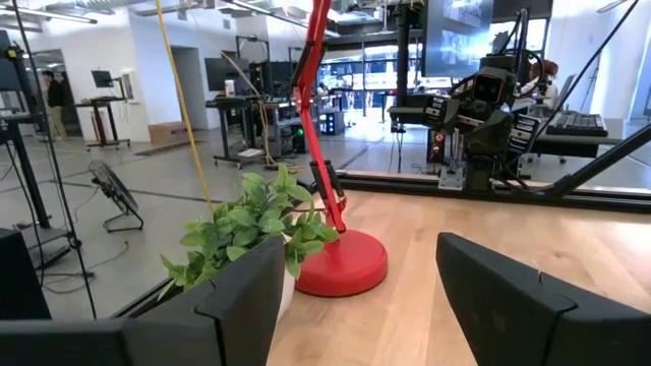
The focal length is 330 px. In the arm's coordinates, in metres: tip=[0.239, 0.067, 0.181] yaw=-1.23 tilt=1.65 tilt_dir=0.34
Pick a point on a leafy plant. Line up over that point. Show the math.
Leafy plant: pixel (253, 222)
Spot straight below the gripper: below the picture
Error right in the picture ≈ -0.080 m
Error up in the picture ≈ 0.175 m
Picture right, in the arm's axes = (cos(yaw), sin(yaw)) = (cos(-1.23), sin(-1.23)) = (0.334, -0.942)
Picture up, in the arm's axes = (-sin(yaw), cos(yaw)) = (0.942, 0.334)
Move = error right × picture right + error up × picture up = -0.080 × (0.334, -0.942) + 0.175 × (0.942, 0.334) = (0.138, 0.134) m
Target = tip + move = (0.239, 0.067) + (0.138, 0.134) = (0.377, 0.201) m
Length of the move = √(0.138² + 0.134²) = 0.192 m
Lined up to begin with (within 0.02 m)? 0.192 ≥ 0.02, so no
